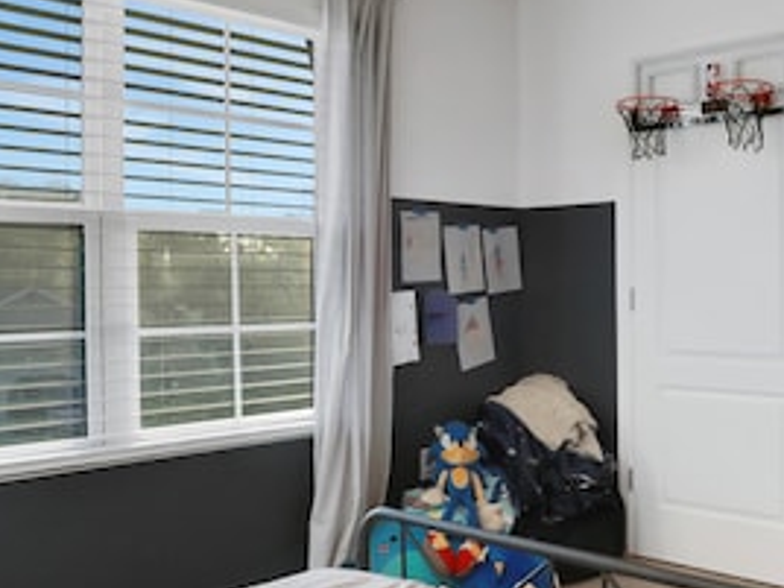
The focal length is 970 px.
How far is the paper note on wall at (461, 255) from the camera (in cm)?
412.1
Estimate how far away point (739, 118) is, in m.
3.75
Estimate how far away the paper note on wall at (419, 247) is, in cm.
393.0
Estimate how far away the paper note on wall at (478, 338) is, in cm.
416.0
